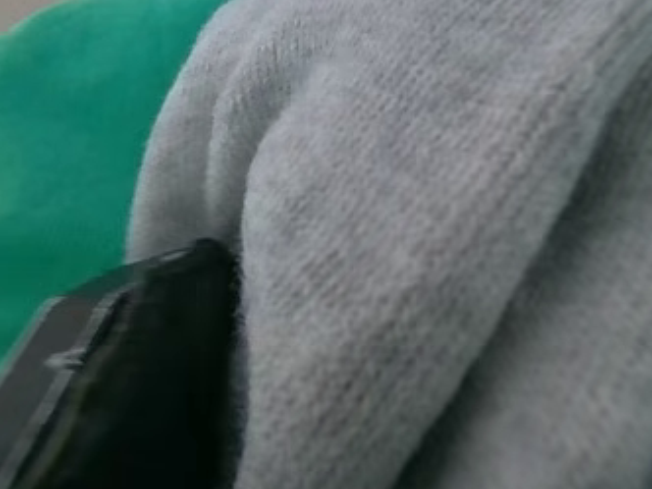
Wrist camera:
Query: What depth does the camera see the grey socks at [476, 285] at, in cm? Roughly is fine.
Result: I'd say 6 centimeters.
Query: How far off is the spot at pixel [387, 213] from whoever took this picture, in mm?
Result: About 65 millimeters.
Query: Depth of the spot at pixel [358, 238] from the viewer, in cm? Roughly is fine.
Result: The depth is 7 centimeters.
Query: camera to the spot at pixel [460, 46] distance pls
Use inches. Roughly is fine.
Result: The depth is 3 inches.
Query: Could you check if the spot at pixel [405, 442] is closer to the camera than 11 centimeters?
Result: yes
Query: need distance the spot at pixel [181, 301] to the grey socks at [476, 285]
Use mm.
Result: I'd say 33 millimeters.
